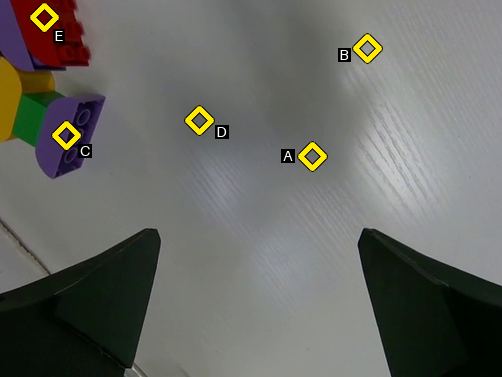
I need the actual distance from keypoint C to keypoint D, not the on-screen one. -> 3.5 inches.
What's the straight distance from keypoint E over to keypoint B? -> 7.9 inches.
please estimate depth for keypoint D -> 9.7 inches.
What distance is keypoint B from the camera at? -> 8.3 inches.
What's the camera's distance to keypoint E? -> 8.4 inches.
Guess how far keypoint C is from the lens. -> 9.3 inches.
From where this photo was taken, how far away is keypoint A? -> 9.5 inches.
